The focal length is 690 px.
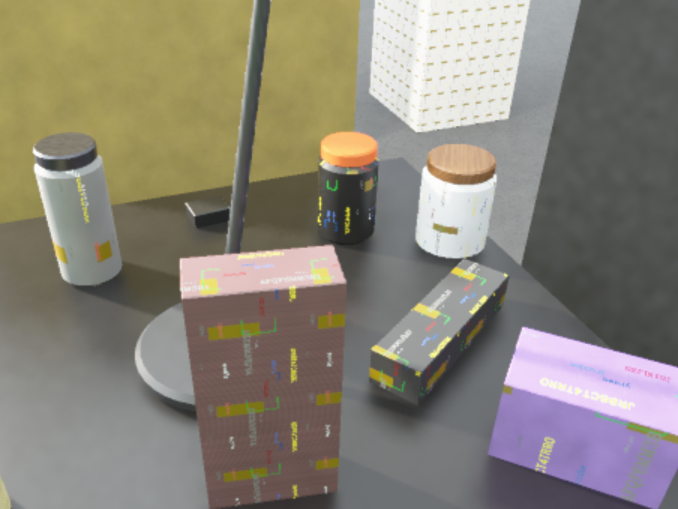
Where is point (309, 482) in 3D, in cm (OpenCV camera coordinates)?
(-2.1, 16.2, 48.1)

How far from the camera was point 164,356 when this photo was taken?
22.94 inches

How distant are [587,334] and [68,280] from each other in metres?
0.51

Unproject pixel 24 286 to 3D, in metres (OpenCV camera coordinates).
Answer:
(-0.321, 0.032, 0.691)

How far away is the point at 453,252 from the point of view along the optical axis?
2.434 ft

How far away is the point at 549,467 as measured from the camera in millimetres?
509

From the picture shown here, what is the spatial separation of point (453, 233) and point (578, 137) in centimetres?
38.3

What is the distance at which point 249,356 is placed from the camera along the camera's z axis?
0.41 m

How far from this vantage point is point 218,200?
813mm

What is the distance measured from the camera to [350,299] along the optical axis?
0.69 meters

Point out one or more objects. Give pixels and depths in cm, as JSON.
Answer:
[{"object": "block", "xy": [207, 210], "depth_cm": 79.2}, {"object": "box", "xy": [594, 416], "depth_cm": 47.0}]

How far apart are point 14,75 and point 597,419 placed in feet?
2.65

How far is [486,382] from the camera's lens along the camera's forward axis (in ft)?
1.95

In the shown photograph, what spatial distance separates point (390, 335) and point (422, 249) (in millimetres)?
204

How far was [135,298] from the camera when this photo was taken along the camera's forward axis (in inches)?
26.76
